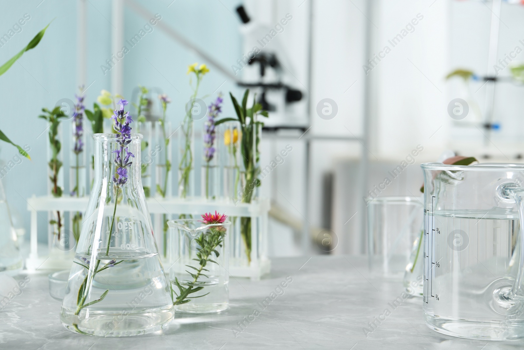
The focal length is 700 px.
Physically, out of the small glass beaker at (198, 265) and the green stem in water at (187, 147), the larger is the green stem in water.
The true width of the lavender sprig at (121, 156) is 0.7 in.
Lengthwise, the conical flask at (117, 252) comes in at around 6.5 in.
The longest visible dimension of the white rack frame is 10.0 in.
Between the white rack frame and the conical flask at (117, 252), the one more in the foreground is the conical flask.
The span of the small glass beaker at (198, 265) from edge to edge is 2.1 in.
